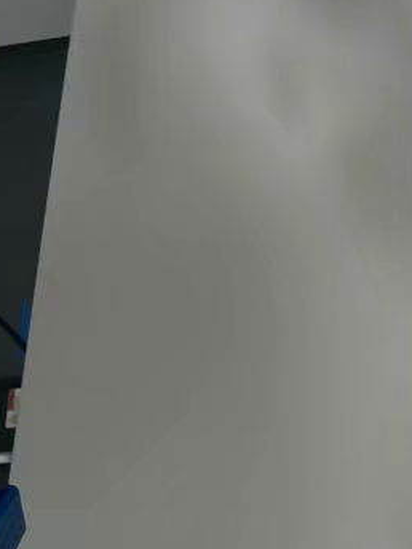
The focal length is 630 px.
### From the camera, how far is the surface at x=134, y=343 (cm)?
approx. 46.1 centimetres

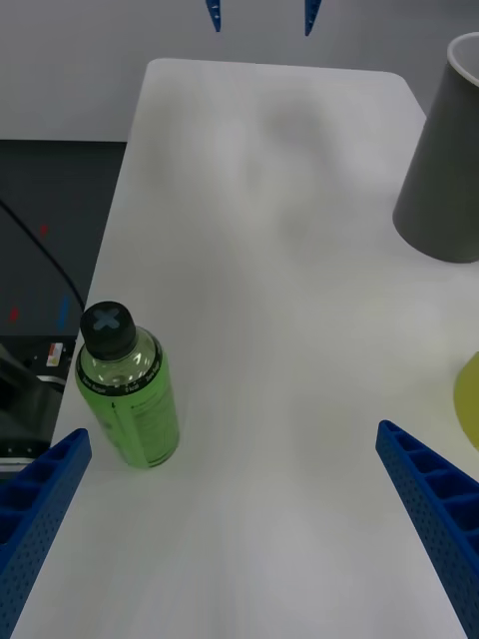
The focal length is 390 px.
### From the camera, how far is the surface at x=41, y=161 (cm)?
approx. 189.2 centimetres

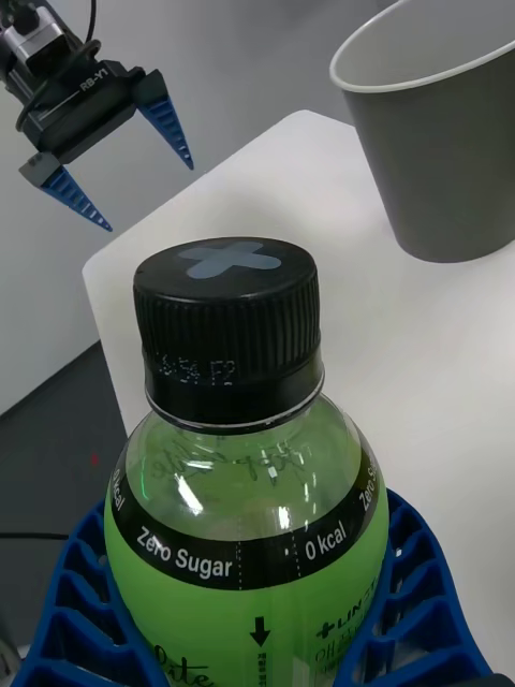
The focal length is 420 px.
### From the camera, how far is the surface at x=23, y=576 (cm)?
approx. 149.5 centimetres

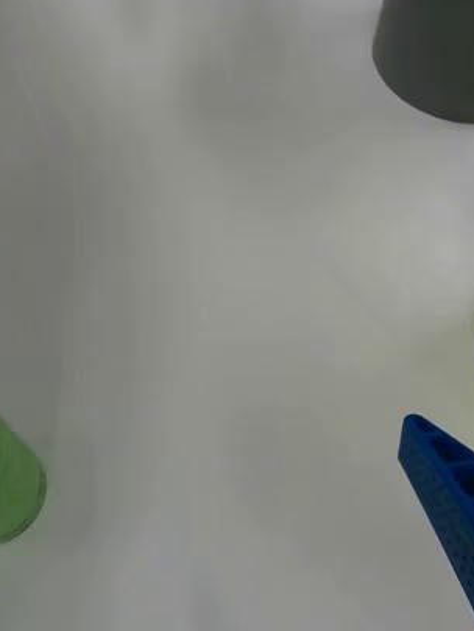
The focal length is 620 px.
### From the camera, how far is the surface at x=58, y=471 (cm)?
approx. 39.4 centimetres

